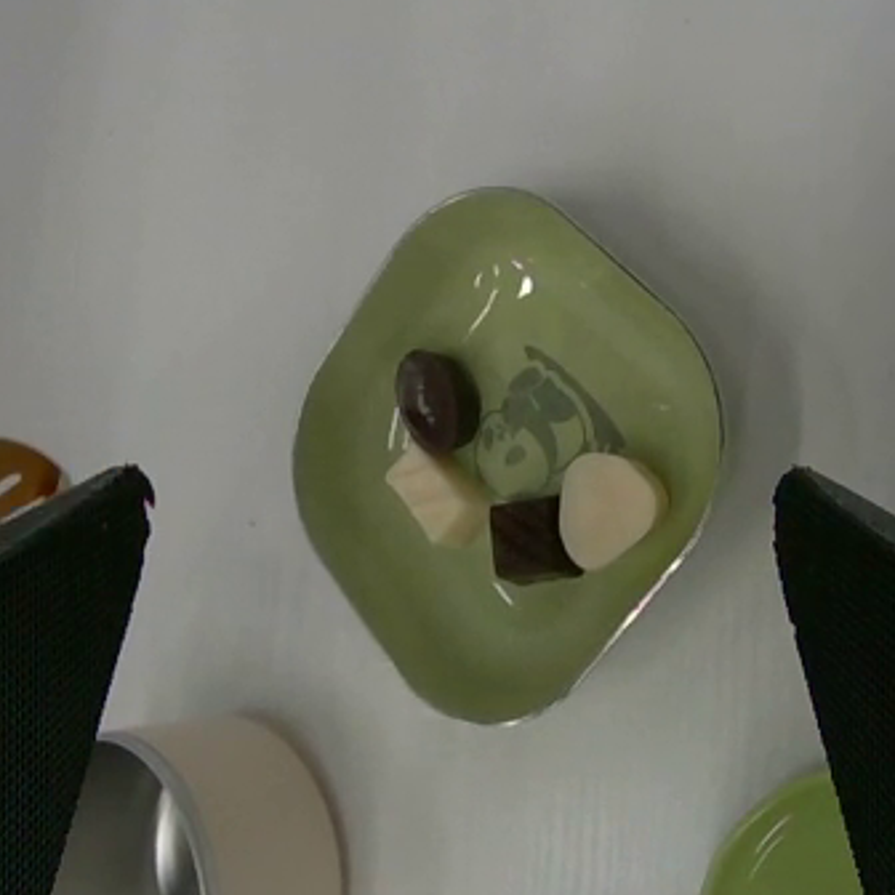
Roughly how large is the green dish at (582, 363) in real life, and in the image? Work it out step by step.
True span ≈ 14.0 cm
Edges: (357, 612), (641, 287)
Span in pixels = √((641 − 357)² + (612 − 287)²) = 432 px
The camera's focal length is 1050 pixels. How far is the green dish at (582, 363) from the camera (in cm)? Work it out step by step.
Distance from the camera = focal length × true span ÷ span in pixels = 1050 × 14.0 ÷ 432 = 34.0 cm
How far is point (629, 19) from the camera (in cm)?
34.8
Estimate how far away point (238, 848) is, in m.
0.338
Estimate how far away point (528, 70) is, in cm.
37.2
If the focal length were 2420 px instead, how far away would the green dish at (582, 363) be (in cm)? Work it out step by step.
Distance from the camera = focal length × true span ÷ span in pixels = 2420 × 14.0 ÷ 432 = 78.4 cm
